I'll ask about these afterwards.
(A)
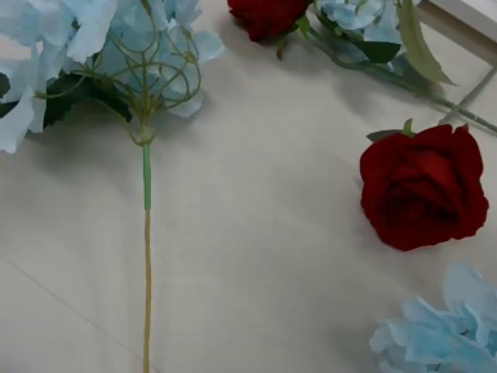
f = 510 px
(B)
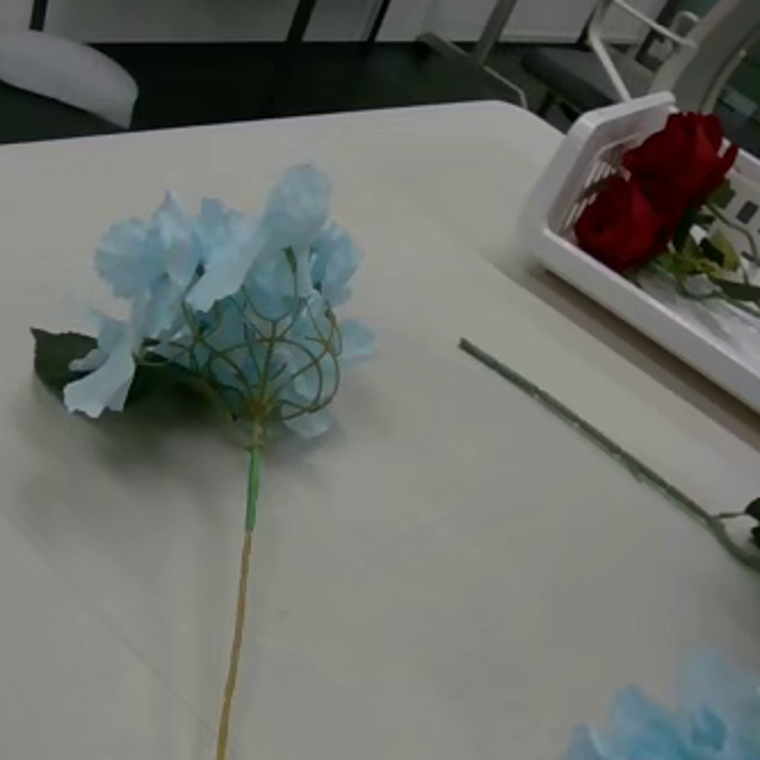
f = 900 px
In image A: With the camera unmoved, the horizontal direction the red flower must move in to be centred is left.
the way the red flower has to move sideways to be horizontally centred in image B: left.
